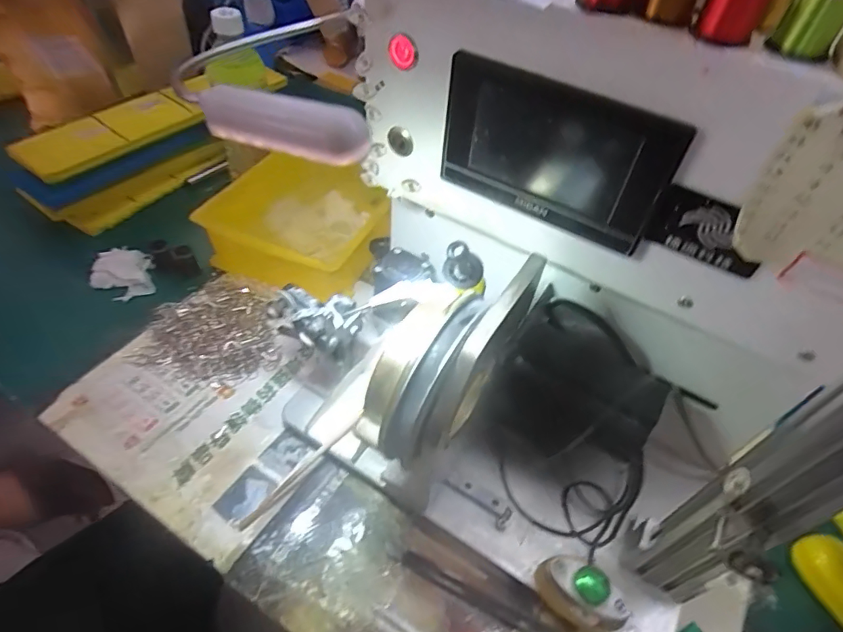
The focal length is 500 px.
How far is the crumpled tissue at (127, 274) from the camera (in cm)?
55.7
